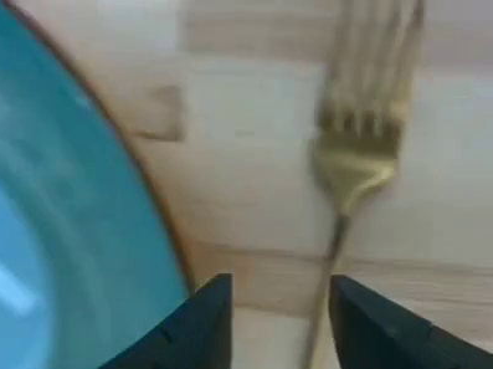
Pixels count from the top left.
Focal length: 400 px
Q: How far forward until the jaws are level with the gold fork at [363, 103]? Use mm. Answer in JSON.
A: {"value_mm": 17}
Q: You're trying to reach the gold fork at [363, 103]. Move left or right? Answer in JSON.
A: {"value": "right"}
